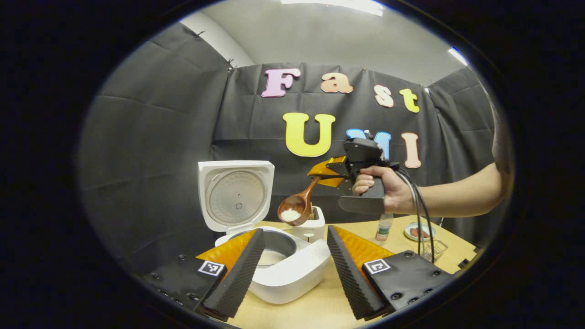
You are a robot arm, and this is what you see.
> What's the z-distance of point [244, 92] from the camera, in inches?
approx. 38.1 inches
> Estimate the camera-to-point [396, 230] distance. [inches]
approx. 24.9 inches
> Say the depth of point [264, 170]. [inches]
approx. 18.5 inches
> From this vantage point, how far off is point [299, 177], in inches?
approx. 36.7 inches
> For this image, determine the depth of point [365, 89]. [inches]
approx. 35.5 inches
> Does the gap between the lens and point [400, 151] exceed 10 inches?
yes
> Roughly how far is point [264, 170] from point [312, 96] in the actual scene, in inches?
approx. 31.8 inches
